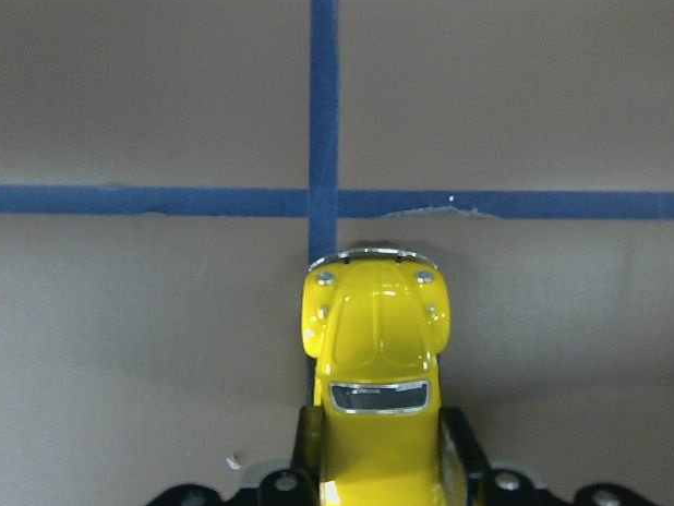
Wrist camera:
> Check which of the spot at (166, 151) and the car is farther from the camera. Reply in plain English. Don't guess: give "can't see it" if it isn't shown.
The spot at (166, 151).
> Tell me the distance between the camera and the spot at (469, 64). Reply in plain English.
About 17.3cm from the camera.
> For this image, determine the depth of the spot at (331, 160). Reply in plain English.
17.7cm or so.
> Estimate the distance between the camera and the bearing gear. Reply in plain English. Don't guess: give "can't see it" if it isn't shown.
can't see it
